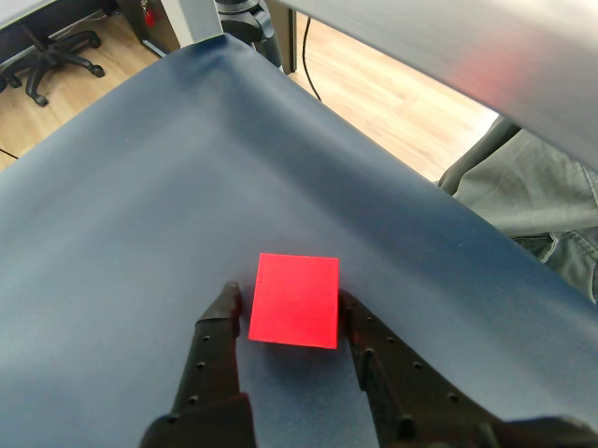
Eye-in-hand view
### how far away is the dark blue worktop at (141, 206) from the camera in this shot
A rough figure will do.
Approx. 16 centimeters

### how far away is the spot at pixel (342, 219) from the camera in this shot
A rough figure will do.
Approx. 15 centimeters

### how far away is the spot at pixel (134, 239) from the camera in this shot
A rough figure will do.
Approx. 15 centimeters

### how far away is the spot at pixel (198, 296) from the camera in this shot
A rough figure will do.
Approx. 14 centimeters

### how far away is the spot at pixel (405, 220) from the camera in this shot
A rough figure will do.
Approx. 15 centimeters

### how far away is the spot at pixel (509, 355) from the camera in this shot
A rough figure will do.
Approx. 12 centimeters

